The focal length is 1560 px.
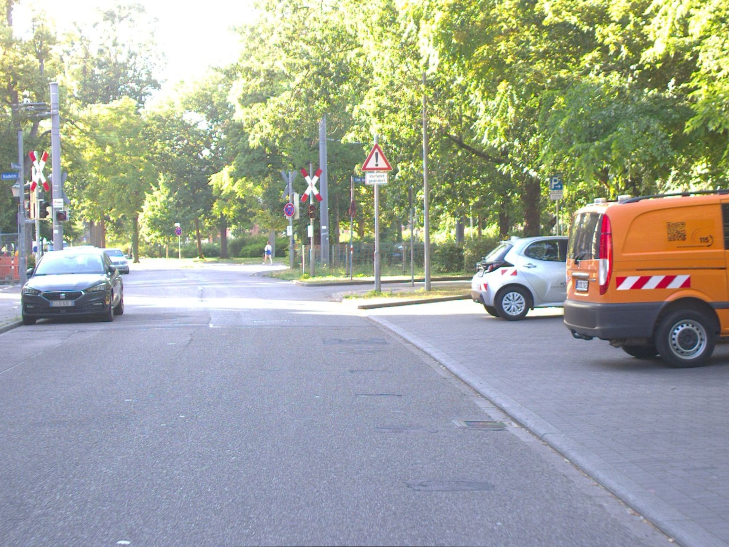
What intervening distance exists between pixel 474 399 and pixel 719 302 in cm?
350

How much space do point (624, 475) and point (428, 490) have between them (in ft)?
4.46

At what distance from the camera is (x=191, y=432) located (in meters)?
12.8

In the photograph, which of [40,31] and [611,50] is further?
[40,31]

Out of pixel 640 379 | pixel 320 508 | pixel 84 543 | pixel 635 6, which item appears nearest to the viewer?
pixel 84 543

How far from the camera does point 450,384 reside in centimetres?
1735

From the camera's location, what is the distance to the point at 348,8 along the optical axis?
1812 inches

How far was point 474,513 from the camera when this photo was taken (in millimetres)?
9002

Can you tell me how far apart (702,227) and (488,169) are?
130 ft

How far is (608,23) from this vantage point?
27428mm

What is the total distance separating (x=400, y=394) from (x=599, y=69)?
44.9ft

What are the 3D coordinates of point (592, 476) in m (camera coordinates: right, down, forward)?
(1.56, 1.37, 10.66)

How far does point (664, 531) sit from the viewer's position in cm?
855

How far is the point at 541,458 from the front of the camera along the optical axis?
11479mm

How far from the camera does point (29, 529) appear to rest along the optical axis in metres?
8.50

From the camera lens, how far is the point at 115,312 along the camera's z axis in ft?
101

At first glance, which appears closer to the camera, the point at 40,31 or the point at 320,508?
the point at 320,508

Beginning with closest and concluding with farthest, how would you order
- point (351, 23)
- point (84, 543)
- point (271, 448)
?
1. point (84, 543)
2. point (271, 448)
3. point (351, 23)

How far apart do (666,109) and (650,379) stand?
10145 millimetres

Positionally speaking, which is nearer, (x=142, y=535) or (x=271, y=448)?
(x=142, y=535)

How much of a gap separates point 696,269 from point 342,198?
54599 millimetres

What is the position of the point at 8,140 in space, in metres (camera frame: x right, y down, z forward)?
(-18.24, -6.75, 79.80)

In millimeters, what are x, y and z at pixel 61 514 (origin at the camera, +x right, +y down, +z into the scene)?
(-1734, 1367, 8915)
